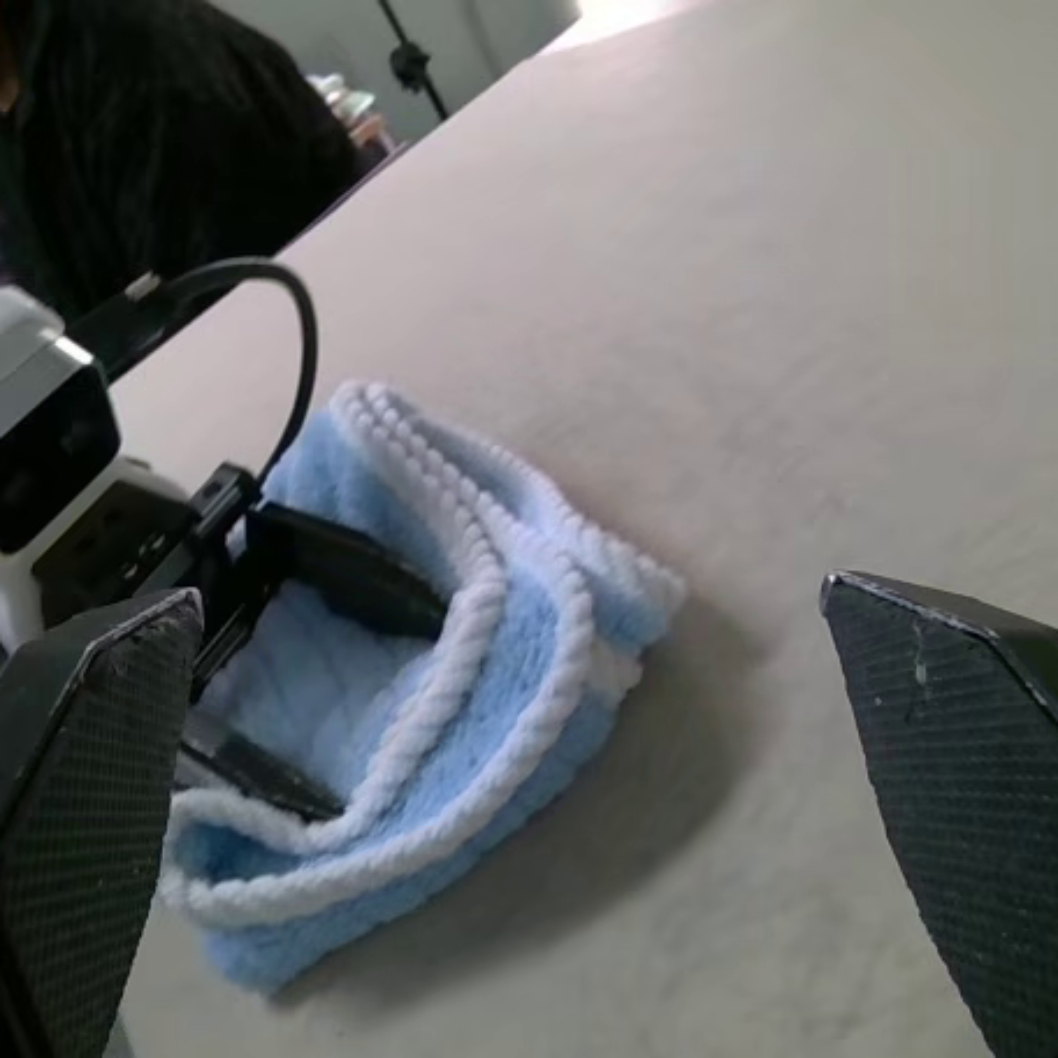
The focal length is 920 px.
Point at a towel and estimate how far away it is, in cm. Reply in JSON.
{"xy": [467, 699], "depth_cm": 19.1}
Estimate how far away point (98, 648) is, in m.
0.076
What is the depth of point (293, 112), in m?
0.916
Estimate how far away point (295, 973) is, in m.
0.188
